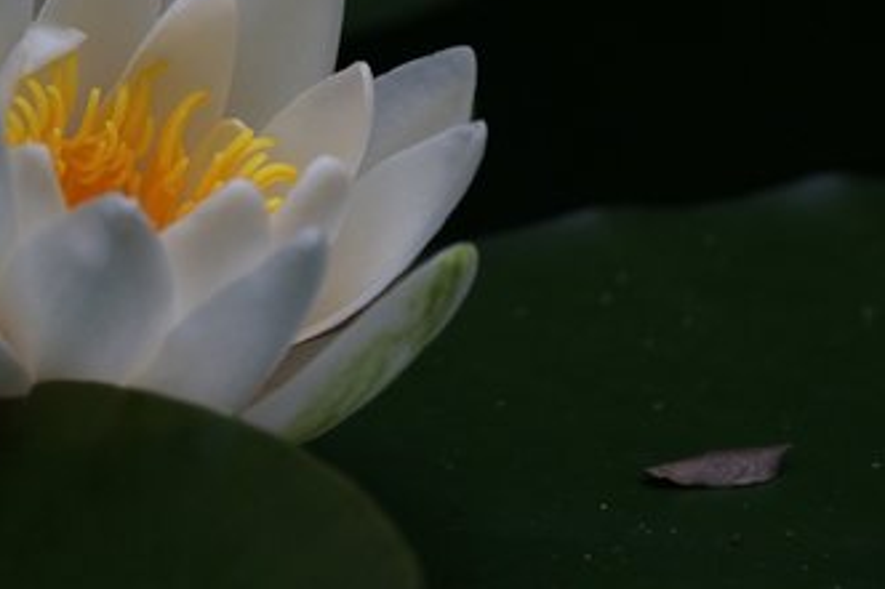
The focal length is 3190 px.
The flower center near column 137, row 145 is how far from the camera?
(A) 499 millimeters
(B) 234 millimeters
A
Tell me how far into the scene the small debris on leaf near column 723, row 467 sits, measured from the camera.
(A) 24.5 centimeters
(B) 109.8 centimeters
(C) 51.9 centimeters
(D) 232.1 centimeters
C
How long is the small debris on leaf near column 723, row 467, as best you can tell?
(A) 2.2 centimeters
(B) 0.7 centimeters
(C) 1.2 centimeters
A
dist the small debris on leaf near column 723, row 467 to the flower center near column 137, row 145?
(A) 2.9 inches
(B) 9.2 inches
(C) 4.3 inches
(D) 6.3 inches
C
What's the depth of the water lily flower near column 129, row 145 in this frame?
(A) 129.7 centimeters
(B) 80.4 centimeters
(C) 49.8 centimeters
C
